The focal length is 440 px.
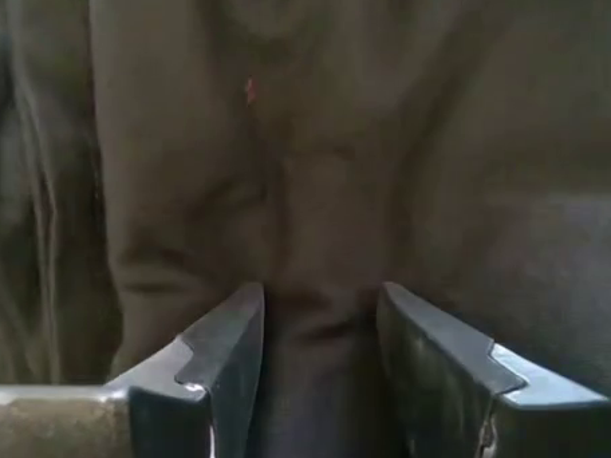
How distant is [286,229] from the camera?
4.69 inches

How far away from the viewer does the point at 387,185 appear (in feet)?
0.393

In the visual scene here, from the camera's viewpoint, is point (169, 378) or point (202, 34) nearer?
point (169, 378)

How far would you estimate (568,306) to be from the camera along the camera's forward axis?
110 mm

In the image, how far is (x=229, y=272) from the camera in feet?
0.390

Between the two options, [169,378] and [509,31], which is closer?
[169,378]

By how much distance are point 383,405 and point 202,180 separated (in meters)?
0.076

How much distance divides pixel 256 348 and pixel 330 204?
0.151ft

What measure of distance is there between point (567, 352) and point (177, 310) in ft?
0.325

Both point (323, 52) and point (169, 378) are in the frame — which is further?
point (323, 52)

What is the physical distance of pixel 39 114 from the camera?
5.01 inches

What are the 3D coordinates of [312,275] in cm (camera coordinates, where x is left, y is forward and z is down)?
(-0.2, 11.6, 1.2)

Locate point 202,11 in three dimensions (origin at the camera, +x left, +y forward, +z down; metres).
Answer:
(0.030, 0.126, -0.064)

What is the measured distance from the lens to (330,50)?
0.407 ft

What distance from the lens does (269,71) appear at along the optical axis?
126mm

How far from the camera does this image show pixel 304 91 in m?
0.124

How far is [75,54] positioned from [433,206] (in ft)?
0.396

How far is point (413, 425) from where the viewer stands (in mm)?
87

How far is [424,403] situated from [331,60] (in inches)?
3.59

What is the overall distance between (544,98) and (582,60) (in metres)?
0.014

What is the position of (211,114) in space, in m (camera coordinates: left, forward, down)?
(0.027, 0.122, -0.033)
